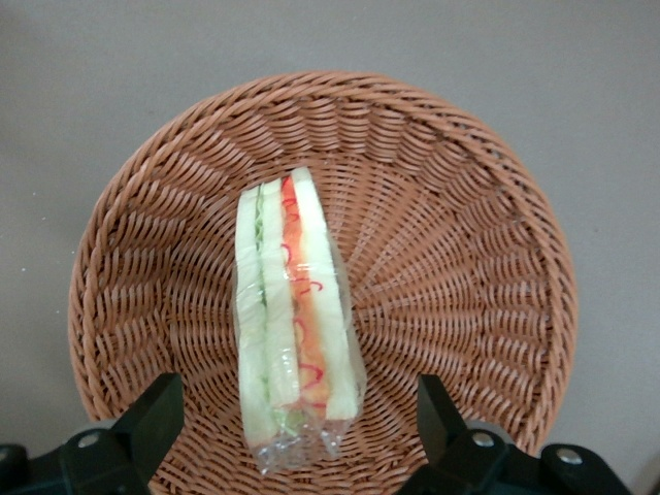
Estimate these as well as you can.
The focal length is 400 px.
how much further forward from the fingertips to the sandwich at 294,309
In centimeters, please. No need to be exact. Estimated 2 cm.
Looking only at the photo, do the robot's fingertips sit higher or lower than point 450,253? The robot's fingertips are lower in the photo.
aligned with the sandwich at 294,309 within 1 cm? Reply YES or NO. NO
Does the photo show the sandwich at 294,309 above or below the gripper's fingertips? In the photo, the sandwich at 294,309 is above the gripper's fingertips.
